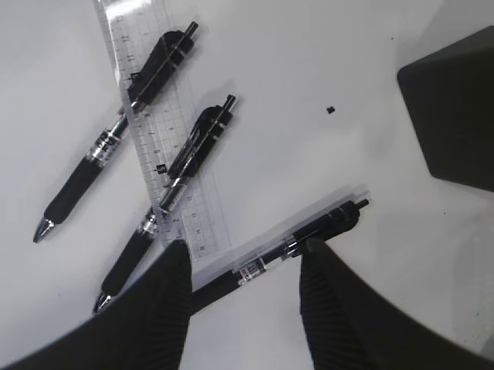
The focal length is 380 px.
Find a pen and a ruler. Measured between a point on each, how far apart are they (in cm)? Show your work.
Pen: pixel (175, 44), depth ≈ 20.5 cm
Ruler: pixel (134, 25), depth ≈ 20.8 cm
Gap in the image plane ≈ 2.5 cm
Depth gap = 20.8 − 20.5 = 0.3 cm
Total distance = √(gap in the image plane² + depth gap²) = √(2.5² + 0.3²) = 2.5 cm
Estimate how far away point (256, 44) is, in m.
0.219
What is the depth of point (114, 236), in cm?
22.1
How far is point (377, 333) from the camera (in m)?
0.070
